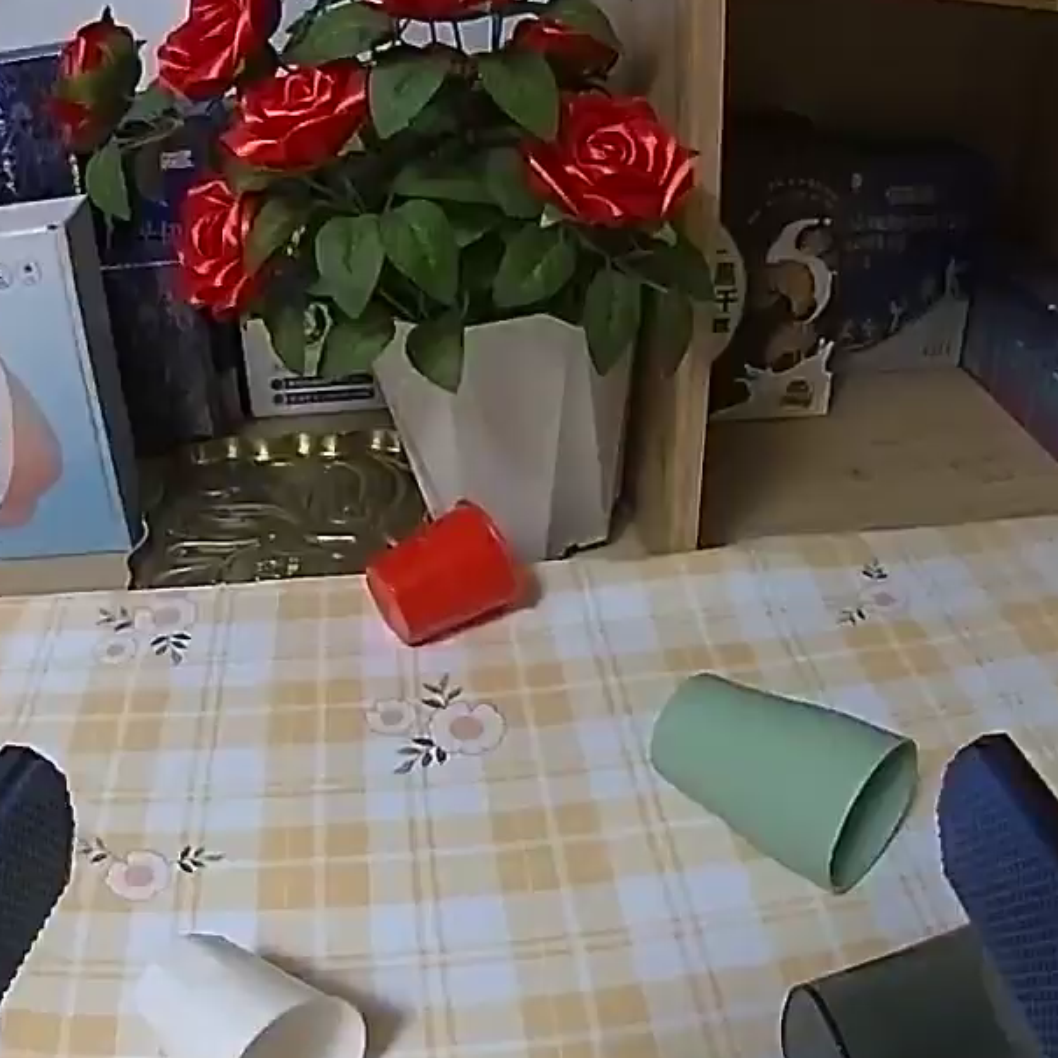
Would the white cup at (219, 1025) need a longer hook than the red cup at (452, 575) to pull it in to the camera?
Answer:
no
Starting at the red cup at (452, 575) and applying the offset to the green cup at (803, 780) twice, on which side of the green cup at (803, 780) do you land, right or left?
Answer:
right
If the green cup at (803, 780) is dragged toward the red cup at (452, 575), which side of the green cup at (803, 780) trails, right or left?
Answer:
right
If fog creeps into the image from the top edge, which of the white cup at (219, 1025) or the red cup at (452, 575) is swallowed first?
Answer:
the red cup
